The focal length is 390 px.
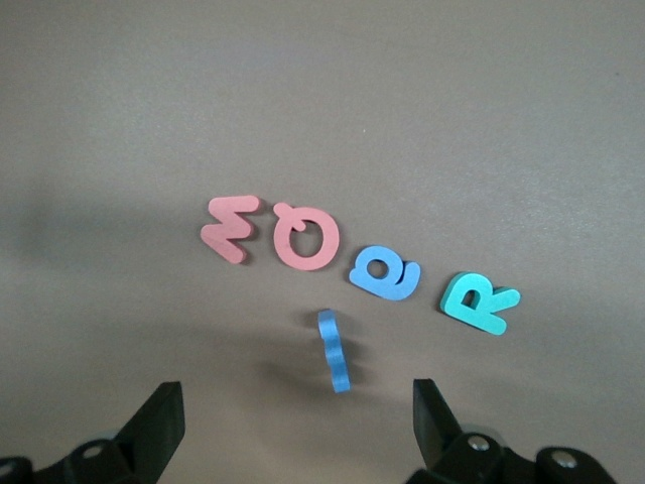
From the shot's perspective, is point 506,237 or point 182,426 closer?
point 182,426

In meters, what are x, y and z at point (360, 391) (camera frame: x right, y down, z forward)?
(0.019, 0.078, 0.206)

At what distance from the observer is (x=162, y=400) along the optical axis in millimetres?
131

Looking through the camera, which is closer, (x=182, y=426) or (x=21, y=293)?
(x=182, y=426)

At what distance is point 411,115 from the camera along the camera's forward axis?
0.644 feet

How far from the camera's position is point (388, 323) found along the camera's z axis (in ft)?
0.67

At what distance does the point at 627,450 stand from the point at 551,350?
69 millimetres

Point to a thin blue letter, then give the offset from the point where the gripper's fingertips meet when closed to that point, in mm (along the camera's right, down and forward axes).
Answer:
(333, 349), offset (15, -10, 21)

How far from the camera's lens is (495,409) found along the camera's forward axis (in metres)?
0.21

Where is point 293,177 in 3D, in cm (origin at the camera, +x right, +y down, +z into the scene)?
(-1.6, -3.3, 19.9)

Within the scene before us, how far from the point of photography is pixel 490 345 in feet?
0.67

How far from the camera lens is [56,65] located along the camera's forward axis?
0.642 feet

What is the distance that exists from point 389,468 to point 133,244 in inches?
7.12

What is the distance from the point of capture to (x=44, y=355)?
8.09 inches

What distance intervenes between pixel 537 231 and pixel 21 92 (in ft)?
0.90

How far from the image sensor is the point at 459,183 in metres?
0.20

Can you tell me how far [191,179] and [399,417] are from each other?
0.17m
